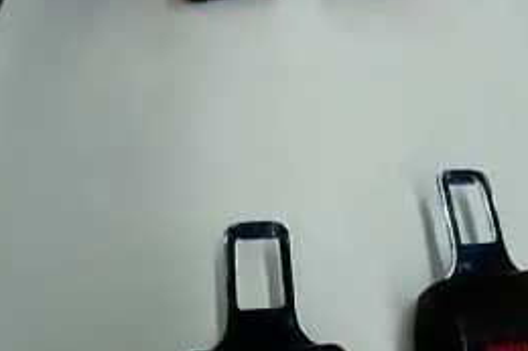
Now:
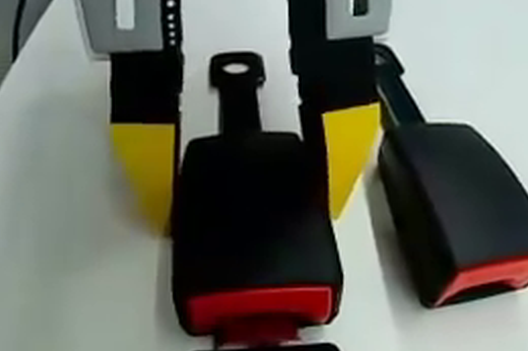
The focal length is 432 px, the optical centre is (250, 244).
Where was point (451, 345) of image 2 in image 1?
[359, 0]
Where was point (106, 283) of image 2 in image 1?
out of view
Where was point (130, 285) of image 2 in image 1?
out of view
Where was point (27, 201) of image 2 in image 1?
out of view
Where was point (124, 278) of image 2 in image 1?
out of view
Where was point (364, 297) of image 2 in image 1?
out of view
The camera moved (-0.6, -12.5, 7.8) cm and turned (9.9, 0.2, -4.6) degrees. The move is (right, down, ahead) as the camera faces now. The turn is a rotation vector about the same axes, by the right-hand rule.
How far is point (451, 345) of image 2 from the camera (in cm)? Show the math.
In image 1: (359, 0)
Lens distortion: too large to triangulate
Estimated depth: about 13.8 cm
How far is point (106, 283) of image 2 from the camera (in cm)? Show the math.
In image 1: out of view, so can't triangulate
Estimated depth: about 15.1 cm
